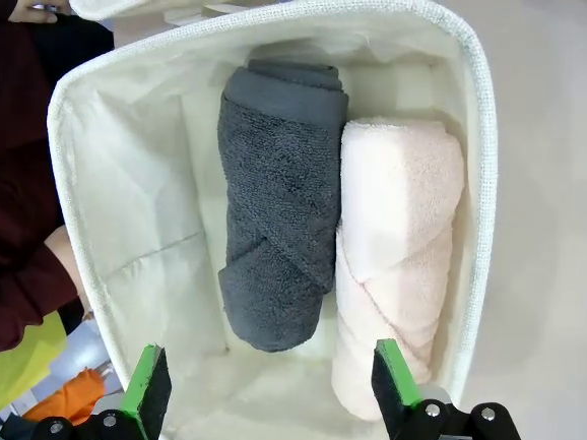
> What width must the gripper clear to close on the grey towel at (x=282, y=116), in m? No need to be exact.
0.07 meters
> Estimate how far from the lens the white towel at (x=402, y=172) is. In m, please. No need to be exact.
About 0.18 meters.
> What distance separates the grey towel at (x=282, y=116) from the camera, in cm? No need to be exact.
I'd say 20 centimeters.
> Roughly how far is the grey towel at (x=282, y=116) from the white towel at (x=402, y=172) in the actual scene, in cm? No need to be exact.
Somewhere around 7 centimeters.
